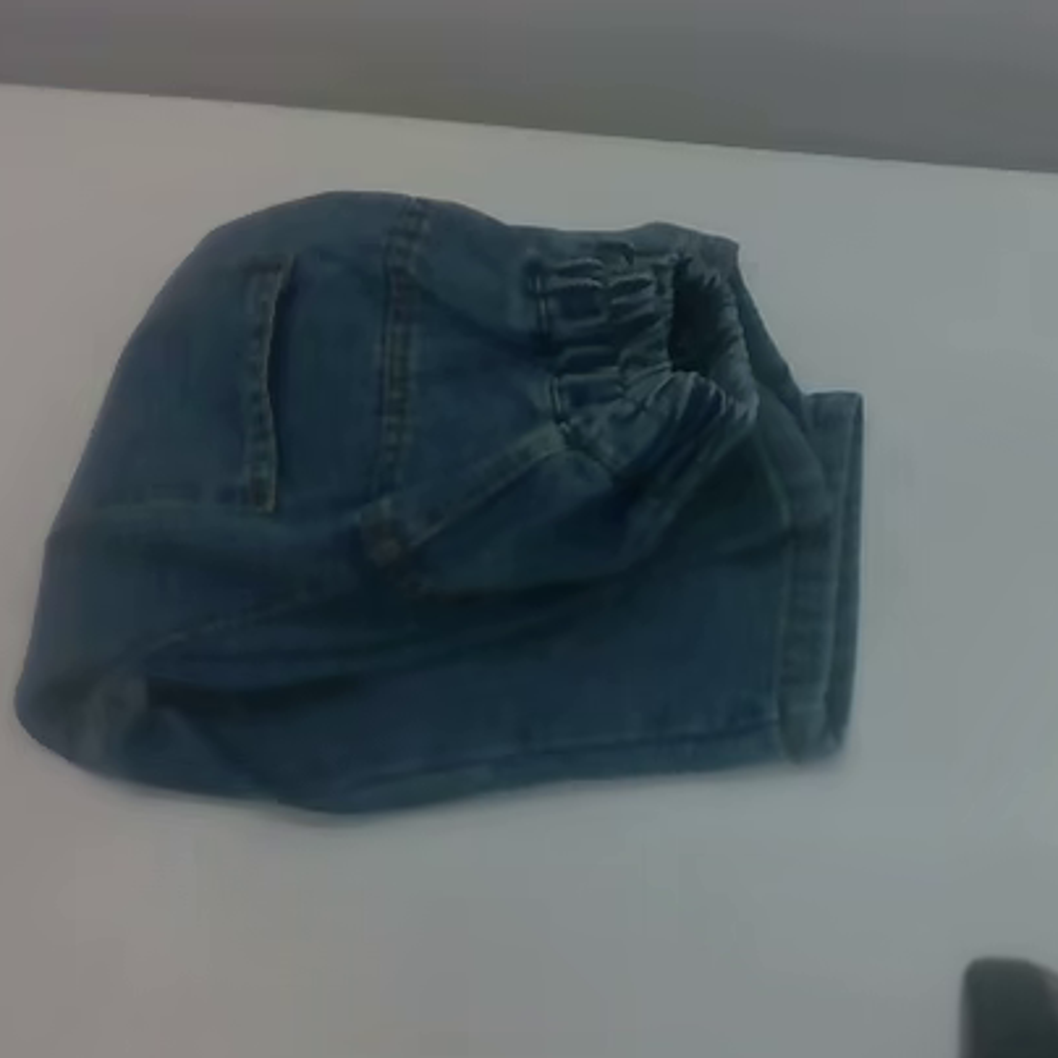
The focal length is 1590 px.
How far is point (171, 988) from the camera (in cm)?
45.8
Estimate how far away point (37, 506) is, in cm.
57.8
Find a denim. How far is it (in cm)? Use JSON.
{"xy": [454, 504], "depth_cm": 47.8}
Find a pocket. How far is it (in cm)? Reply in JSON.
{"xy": [187, 425], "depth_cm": 53.1}
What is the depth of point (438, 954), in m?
0.463
